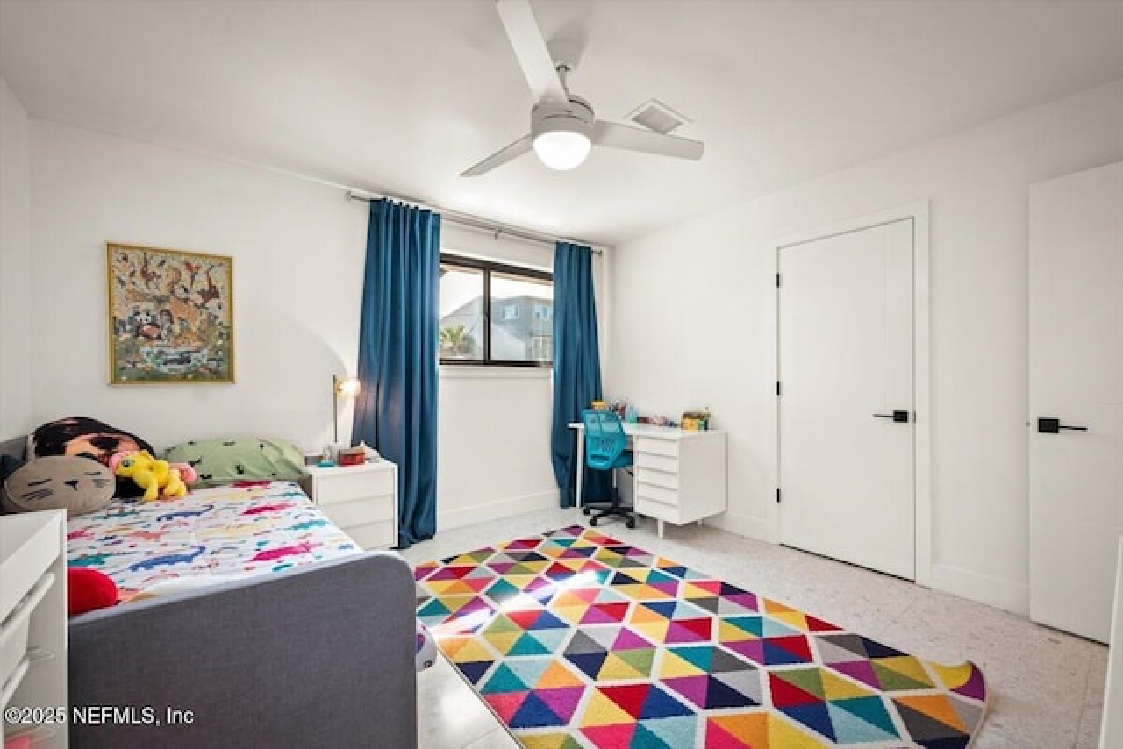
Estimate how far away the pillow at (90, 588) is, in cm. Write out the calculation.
Opposite edges: (67, 591), (119, 591)
Physical size: about 10.2 cm
Size in the image = 119 - 67 = 52 px
Focal length: about 490 px
Depth = focal length * physical size / size in the image = 490 * 10.2 / 52 = 96.1 cm
